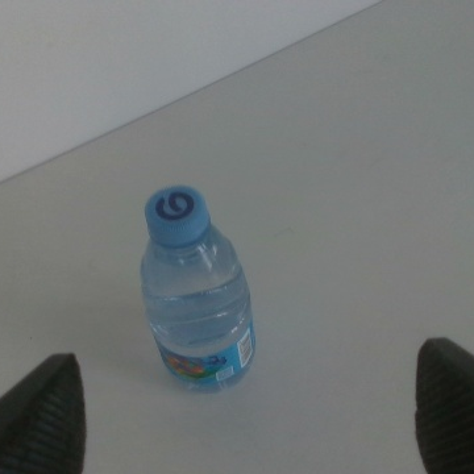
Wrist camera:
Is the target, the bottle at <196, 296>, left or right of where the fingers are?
left
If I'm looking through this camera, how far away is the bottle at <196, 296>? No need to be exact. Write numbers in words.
thirty-three centimetres
